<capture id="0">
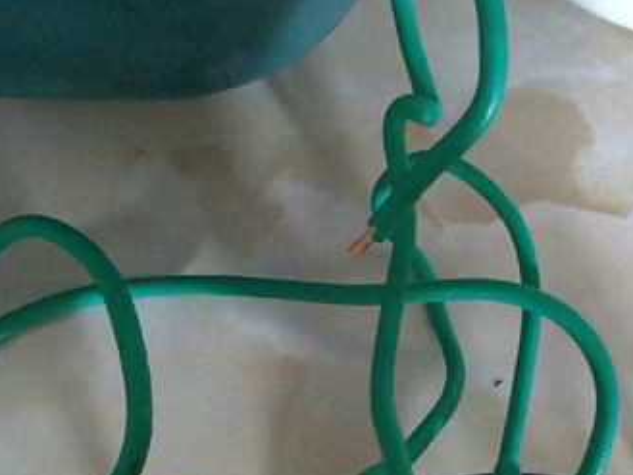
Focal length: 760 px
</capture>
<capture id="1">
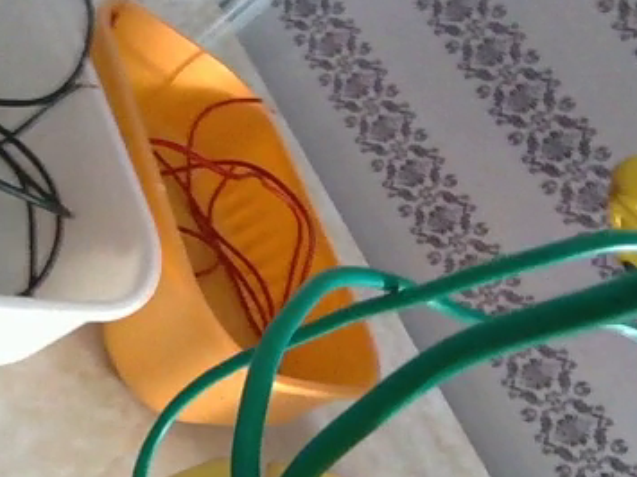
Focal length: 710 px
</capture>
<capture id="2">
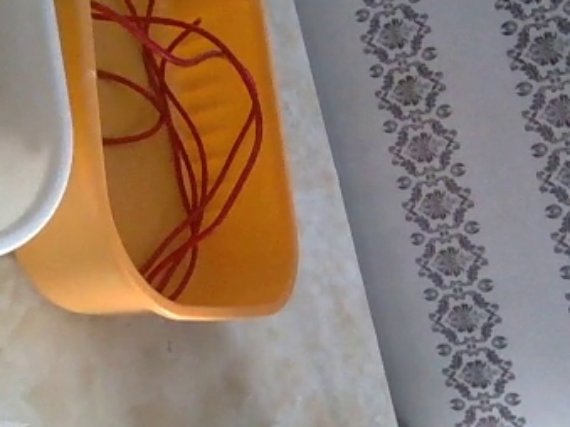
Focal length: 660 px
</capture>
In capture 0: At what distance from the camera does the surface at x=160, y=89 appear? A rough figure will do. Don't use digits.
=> one hundred nineteen millimetres
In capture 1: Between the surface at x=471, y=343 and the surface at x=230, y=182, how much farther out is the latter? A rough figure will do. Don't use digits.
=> four hundred six millimetres
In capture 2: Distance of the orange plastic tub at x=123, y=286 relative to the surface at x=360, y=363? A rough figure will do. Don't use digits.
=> three hundred ninety millimetres
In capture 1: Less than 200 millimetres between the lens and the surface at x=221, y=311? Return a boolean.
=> false
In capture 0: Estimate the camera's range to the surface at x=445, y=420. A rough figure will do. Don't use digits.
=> one hundred thirteen millimetres
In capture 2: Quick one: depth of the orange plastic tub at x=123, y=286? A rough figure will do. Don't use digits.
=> two hundred forty-two millimetres
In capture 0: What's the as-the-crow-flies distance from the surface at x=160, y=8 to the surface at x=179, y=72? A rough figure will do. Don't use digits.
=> eighteen millimetres
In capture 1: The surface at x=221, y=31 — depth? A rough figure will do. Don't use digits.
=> seven hundred forty-five millimetres
